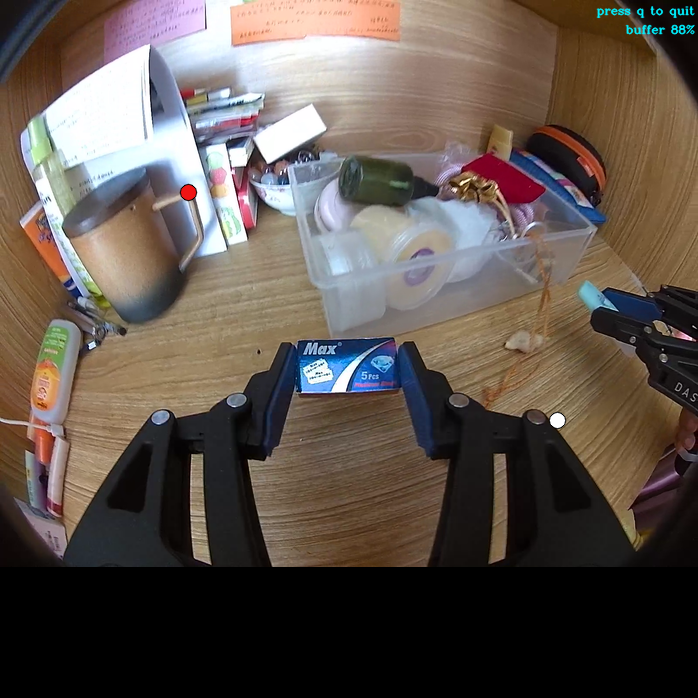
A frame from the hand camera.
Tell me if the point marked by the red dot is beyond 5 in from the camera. Yes.
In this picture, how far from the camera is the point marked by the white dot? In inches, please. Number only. 5.1
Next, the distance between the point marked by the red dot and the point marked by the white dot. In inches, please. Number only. 12.8
